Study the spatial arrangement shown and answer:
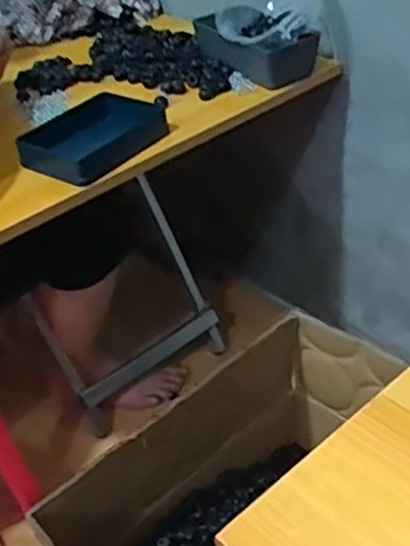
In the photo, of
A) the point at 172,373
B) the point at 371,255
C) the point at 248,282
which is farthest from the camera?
the point at 248,282

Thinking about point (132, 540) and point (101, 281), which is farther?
point (101, 281)

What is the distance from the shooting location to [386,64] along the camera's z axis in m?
0.857

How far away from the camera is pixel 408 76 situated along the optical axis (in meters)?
0.839

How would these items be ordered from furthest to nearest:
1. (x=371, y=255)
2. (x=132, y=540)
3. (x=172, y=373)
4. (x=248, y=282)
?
(x=248, y=282), (x=172, y=373), (x=371, y=255), (x=132, y=540)

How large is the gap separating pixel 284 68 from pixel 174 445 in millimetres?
485

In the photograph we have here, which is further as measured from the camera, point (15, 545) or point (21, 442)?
point (21, 442)

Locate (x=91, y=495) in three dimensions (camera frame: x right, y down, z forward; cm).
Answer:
(-12.3, 24.1, 72.2)

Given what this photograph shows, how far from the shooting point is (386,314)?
1.068m

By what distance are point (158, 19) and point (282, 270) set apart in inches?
18.75

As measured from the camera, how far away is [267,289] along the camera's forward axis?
127.1cm

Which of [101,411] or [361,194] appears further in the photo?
[101,411]

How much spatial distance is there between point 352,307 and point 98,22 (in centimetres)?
61.9

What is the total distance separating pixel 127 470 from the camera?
2.466 feet

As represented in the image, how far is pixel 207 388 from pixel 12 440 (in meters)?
0.443

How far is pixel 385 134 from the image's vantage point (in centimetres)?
91.9

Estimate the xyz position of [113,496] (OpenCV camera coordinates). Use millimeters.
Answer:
(-104, 254, 757)

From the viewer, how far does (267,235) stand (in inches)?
48.42

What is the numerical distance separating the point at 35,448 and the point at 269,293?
50.2 centimetres

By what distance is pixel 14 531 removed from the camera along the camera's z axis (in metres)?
0.993

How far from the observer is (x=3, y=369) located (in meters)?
1.316

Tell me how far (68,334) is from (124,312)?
328 millimetres

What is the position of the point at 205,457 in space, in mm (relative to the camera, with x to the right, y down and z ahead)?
(0, 238, 865)
